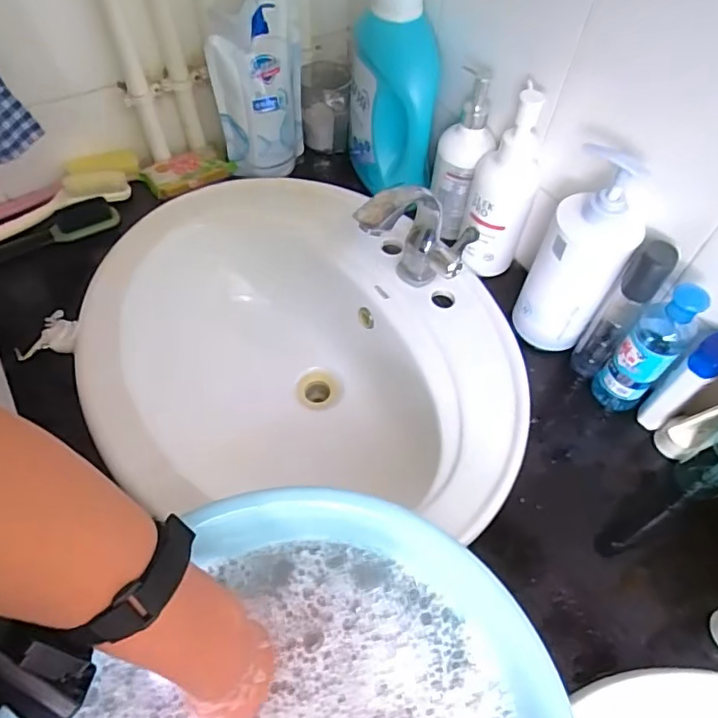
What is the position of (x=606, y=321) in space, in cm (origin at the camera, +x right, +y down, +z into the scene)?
(25.5, -3.8, 56.2)

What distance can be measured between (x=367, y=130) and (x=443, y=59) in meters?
0.128

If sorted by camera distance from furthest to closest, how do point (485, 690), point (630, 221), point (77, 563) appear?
point (630, 221), point (485, 690), point (77, 563)

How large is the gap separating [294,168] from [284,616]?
61.8cm

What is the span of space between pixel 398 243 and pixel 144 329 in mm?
348

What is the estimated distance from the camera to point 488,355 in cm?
61.5

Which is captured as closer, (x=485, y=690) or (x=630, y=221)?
(x=485, y=690)

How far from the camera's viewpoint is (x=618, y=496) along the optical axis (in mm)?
625

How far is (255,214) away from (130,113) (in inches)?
8.28

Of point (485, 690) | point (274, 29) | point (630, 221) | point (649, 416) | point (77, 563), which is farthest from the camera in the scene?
point (274, 29)

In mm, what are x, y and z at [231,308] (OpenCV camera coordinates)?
(-169, -67, 726)

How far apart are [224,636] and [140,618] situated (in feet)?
0.235

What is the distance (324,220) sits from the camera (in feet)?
2.380

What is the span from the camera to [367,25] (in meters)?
0.616

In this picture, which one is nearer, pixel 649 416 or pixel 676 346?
pixel 676 346

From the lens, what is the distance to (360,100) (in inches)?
26.94

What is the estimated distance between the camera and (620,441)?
60.4cm

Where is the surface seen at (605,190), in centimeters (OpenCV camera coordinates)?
(21.9, -15.0, 48.5)

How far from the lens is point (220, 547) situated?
1.328 feet

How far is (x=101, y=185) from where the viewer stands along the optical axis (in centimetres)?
72.1

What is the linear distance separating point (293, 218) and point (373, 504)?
453 mm

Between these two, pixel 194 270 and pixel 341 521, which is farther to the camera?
pixel 194 270

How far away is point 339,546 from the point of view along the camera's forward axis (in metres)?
0.422
